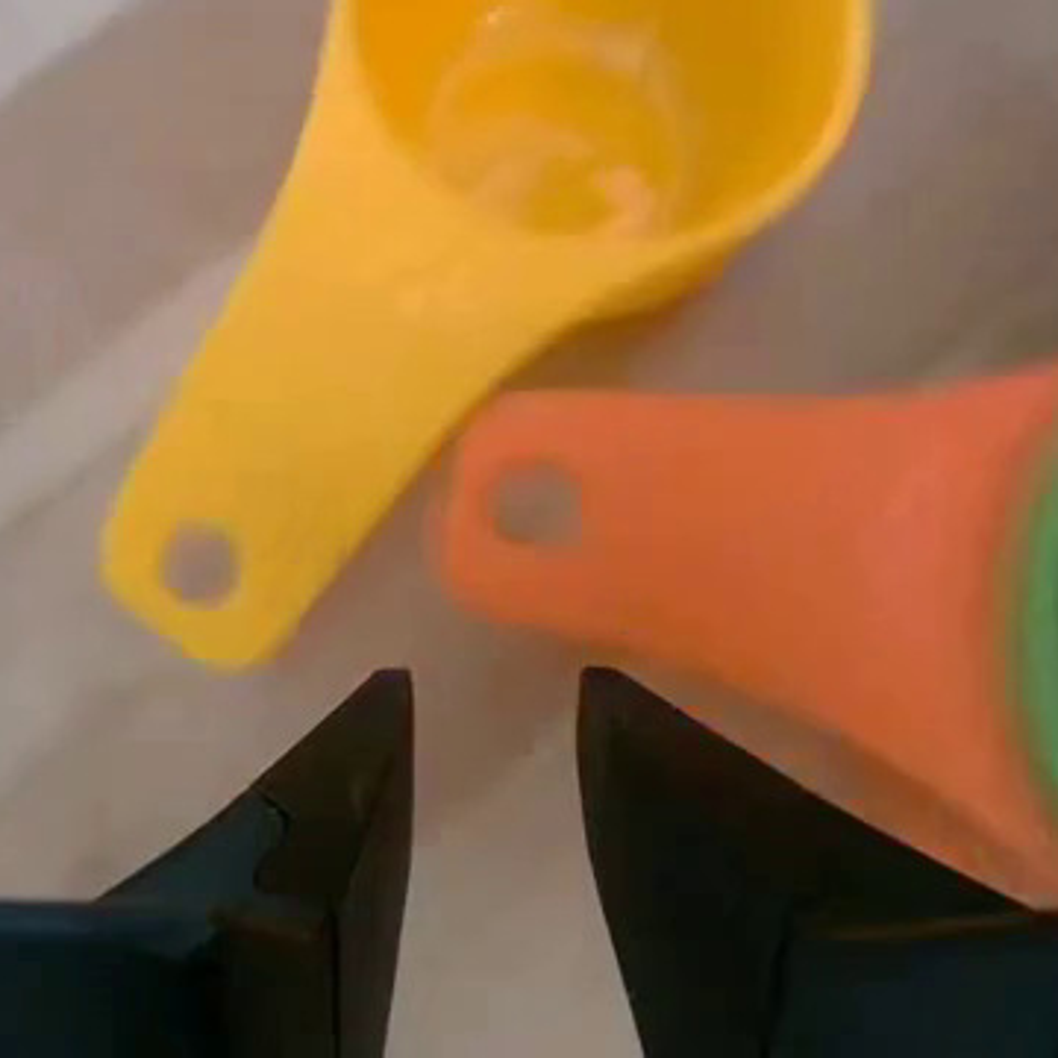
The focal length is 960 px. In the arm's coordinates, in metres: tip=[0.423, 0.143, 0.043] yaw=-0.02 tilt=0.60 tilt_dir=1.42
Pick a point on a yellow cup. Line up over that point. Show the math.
Yellow cup: at (559, 145)
Going straight down, the gripper lands at: (444, 723)
Offset right in the picture ≈ 0.020 m
Offset up in the picture ≈ 0.096 m
Picture right, in the arm's axes = (cos(yaw), sin(yaw)) = (cos(-0.02), sin(-0.02)) = (1.000, -0.020)
Picture up, in the arm's axes = (-sin(yaw), cos(yaw)) = (0.020, 1.000)
Move = offset right × picture right + offset up × picture up = 0.020 × (1.000, -0.020) + 0.096 × (0.020, 1.000) = (0.022, 0.096) m
Goal = tip + move = (0.423, 0.143) + (0.022, 0.096) = (0.445, 0.239) m
Distance to move = √(0.022² + 0.096²) = 0.098 m
Lined up already (within 0.02 m)? 0.098 ≥ 0.02, so no
